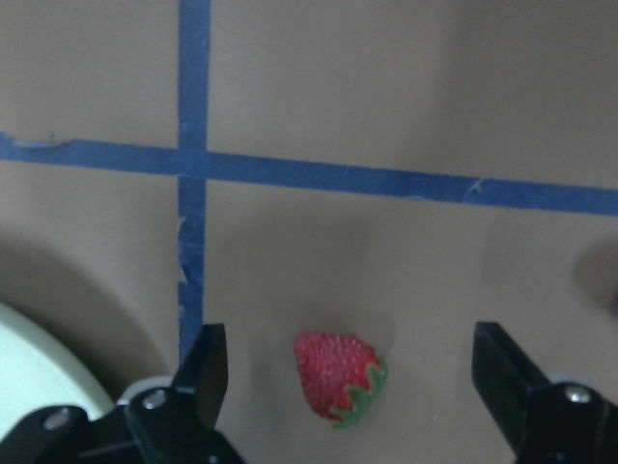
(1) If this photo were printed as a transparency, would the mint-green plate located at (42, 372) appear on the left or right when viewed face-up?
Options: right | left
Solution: left
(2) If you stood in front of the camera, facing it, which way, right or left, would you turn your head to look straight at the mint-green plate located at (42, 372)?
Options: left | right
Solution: right
